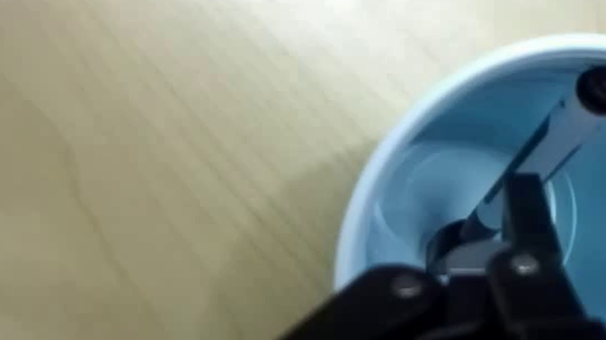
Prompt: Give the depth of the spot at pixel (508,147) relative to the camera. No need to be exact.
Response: It's 262mm away.

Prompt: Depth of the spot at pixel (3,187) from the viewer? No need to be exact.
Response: 264mm, roughly.

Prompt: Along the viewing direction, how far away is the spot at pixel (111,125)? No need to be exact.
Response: 264mm from the camera.

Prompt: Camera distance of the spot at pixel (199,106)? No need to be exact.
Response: 265mm, roughly.

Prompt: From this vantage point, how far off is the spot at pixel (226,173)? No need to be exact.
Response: It's about 267mm away.

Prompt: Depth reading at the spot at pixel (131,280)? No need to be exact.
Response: It's roughly 269mm from the lens.

